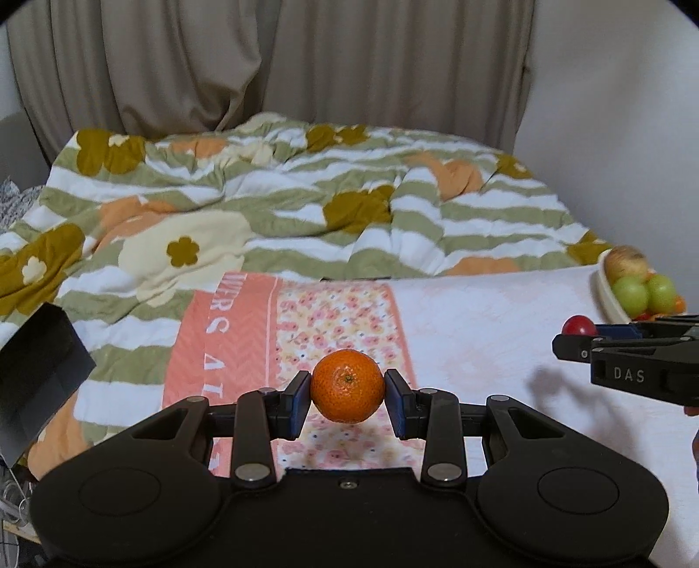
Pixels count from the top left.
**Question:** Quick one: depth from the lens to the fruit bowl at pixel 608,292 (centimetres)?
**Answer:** About 29.4 cm.

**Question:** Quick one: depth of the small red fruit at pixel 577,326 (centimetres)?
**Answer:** About 19.2 cm.

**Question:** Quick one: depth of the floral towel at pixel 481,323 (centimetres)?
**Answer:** About 29.4 cm.

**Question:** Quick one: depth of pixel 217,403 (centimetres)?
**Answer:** About 21.6 cm.

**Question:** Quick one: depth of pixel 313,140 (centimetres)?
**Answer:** About 95.9 cm.

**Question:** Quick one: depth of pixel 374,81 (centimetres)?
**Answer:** About 108.4 cm.

